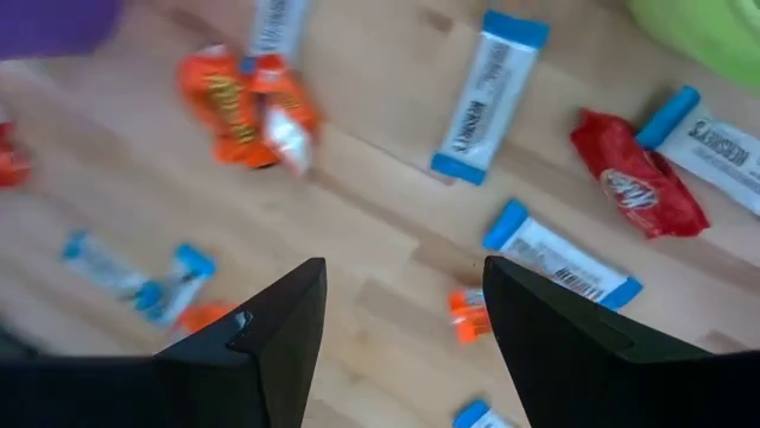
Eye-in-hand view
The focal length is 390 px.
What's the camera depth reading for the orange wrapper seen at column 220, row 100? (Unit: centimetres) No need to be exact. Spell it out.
Twenty-four centimetres.
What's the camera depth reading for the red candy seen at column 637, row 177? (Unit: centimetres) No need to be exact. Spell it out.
Twenty centimetres.
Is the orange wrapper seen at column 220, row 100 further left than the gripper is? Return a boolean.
True
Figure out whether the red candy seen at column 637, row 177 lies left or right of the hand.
Right.
